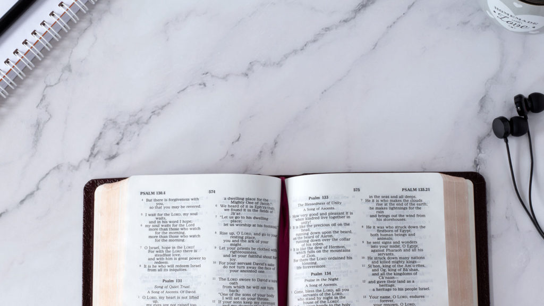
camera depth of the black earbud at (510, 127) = 0.496 metres.
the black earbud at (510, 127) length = 0.024 metres.
